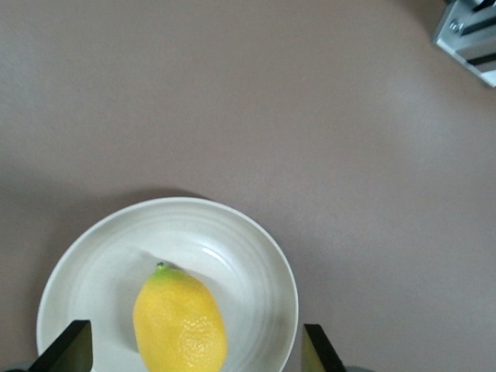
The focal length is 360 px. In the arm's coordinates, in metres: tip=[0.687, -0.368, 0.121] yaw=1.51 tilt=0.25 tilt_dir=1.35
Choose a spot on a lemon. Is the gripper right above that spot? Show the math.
Lemon: at (181, 326)
Where the gripper would land: (176, 283)
Error right in the picture ≈ 0.000 m
Error up in the picture ≈ -0.022 m
Picture right, in the arm's axes = (cos(yaw), sin(yaw)) = (cos(1.51), sin(1.51)) = (0.061, 0.998)
Picture up, in the arm's axes = (-sin(yaw), cos(yaw)) = (-0.998, 0.061)
Move = error right × picture right + error up × picture up = 0.000 × (0.061, 0.998) + (-0.022) × (-0.998, 0.061) = (0.022, -0.001) m
Goal = tip + move = (0.687, -0.368) + (0.022, -0.001) = (0.709, -0.369) m
Distance to move = √(0.022² + (-0.001)²) = 0.022 m
Lined up (within 0.02 m)? 0.022 ≥ 0.02, so no
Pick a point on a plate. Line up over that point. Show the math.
Plate: at (236, 243)
Where the gripper would land: (176, 283)
Error right in the picture ≈ 0.052 m
Error up in the picture ≈ 0.017 m
Picture right, in the arm's axes = (cos(yaw), sin(yaw)) = (cos(1.51), sin(1.51)) = (0.061, 0.998)
Picture up, in the arm's axes = (-sin(yaw), cos(yaw)) = (-0.998, 0.061)
Move = error right × picture right + error up × picture up = 0.052 × (0.061, 0.998) + 0.017 × (-0.998, 0.061) = (-0.014, 0.053) m
Goal = tip + move = (0.687, -0.368) + (-0.014, 0.053) = (0.673, -0.315) m
Distance to move = √((-0.014)² + 0.053²) = 0.055 m
Lined up already (within 0.02 m)? 0.055 ≥ 0.02, so no
